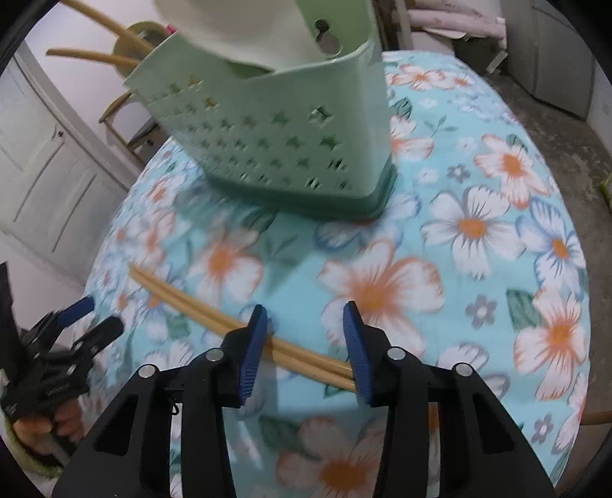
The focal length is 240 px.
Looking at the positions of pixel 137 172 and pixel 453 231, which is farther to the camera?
pixel 137 172

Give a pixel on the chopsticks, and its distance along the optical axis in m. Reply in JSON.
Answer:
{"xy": [301, 354], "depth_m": 0.112}

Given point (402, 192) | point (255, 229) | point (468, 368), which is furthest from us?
point (255, 229)

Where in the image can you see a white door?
(50,153)

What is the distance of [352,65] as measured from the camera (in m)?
0.064

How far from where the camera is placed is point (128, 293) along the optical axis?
184mm

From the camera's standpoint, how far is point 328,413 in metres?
0.095

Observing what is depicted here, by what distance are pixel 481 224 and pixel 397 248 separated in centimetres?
5.7

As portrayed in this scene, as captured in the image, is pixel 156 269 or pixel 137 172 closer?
pixel 156 269

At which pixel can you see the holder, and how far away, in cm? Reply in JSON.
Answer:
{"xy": [275, 138], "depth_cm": 10.8}

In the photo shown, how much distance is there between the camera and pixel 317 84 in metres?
0.071

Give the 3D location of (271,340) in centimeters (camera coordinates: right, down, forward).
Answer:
(-1.7, 4.7, 12.1)

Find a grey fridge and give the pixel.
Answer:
(554, 57)

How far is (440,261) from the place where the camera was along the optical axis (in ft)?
0.367

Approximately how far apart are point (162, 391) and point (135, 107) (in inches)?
70.96

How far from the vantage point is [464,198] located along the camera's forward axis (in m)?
0.122

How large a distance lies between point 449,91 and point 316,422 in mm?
295

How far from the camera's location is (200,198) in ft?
0.680

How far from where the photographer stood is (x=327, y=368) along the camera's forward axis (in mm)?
105

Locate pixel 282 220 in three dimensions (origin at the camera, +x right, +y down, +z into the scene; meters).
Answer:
(-0.014, -0.022, 0.161)

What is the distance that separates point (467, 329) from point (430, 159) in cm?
11.9
